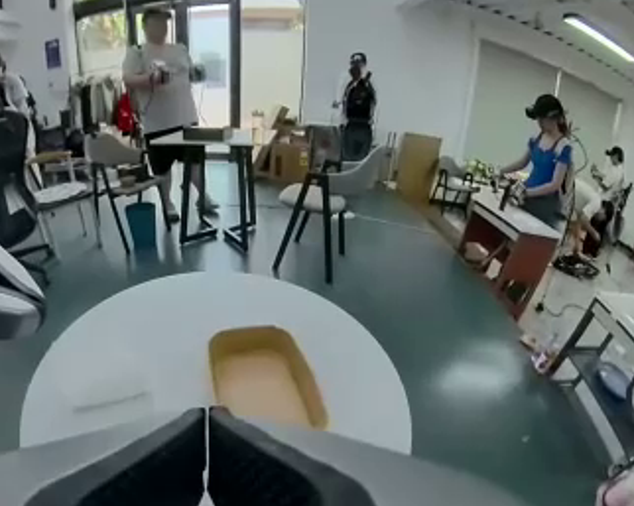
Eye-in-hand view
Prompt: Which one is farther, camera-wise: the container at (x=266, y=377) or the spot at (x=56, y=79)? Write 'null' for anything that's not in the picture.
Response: spot at (x=56, y=79)

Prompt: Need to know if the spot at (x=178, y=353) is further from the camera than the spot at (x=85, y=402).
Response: yes

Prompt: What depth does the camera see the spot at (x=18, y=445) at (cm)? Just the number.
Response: 54.8

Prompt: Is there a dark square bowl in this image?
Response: no

